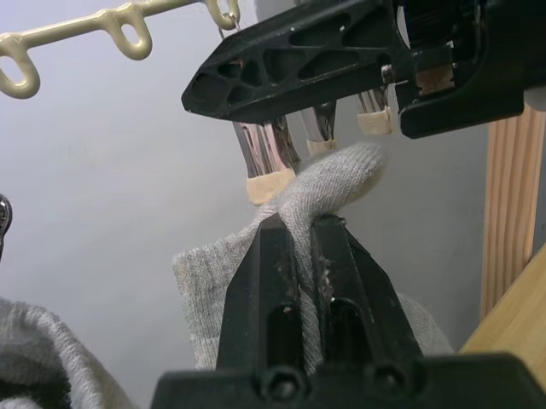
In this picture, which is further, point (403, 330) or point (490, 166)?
point (490, 166)

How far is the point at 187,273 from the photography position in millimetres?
100

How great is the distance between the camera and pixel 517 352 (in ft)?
0.85

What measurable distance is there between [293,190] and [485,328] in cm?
28.2

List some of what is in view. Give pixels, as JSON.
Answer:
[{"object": "metal clips", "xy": [264, 157]}]

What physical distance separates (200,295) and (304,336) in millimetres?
43

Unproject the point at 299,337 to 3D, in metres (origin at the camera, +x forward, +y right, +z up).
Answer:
(0.061, 0.004, -0.025)

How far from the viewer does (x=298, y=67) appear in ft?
0.32

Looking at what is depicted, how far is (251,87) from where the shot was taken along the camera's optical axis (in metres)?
0.10

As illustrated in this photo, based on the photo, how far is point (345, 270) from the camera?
7.2 centimetres

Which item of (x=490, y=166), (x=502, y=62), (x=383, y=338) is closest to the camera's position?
(x=383, y=338)

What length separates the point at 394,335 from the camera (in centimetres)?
6.2

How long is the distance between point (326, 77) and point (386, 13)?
22 mm

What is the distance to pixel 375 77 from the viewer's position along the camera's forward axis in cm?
9.3

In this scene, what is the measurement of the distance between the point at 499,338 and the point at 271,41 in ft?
0.99

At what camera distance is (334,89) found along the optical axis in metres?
0.10

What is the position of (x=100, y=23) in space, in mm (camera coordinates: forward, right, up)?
(114, -60, 61)

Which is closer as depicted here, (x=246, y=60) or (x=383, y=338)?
(x=383, y=338)
